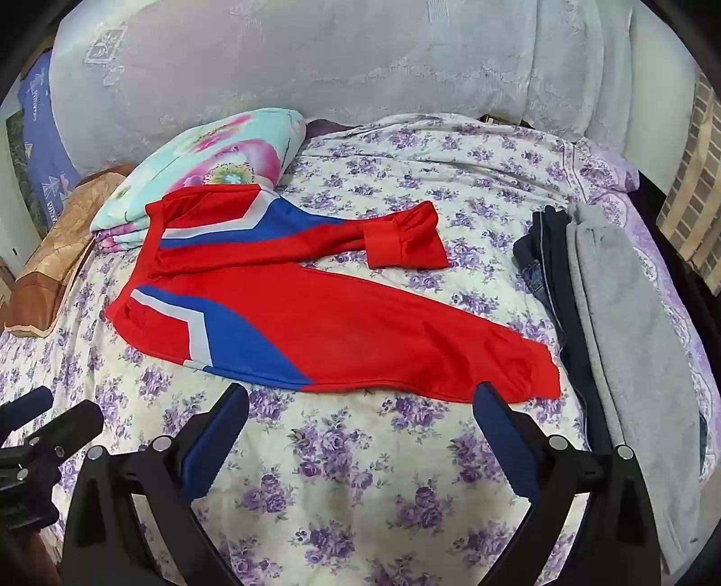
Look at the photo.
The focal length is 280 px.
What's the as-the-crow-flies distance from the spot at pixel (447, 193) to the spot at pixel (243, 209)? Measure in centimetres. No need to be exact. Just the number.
39
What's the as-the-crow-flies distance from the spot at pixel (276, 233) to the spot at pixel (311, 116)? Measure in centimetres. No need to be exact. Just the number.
48
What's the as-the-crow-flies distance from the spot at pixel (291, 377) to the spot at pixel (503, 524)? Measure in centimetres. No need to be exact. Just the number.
27
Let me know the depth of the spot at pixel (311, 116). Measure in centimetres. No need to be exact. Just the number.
62
